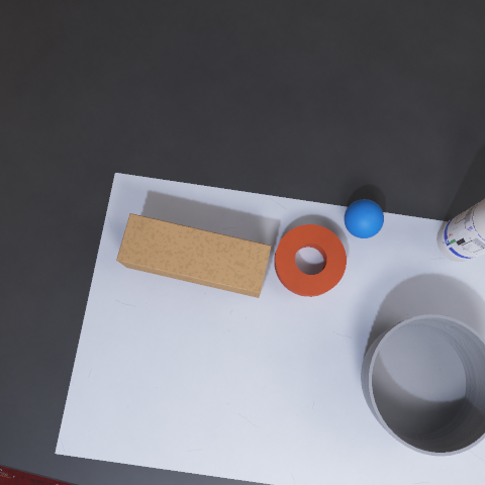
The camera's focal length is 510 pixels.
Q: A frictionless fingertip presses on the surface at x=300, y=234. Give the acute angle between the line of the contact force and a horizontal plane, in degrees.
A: 90
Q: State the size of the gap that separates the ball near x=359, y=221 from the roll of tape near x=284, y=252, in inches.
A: 0.5
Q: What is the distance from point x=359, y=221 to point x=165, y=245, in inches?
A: 7.4
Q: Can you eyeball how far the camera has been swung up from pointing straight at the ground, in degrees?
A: 12
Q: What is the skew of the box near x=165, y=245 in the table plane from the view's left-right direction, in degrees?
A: 13
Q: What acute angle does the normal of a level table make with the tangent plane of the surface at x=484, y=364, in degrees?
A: 5
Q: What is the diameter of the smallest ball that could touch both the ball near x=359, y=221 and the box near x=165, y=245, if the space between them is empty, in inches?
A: 3.2
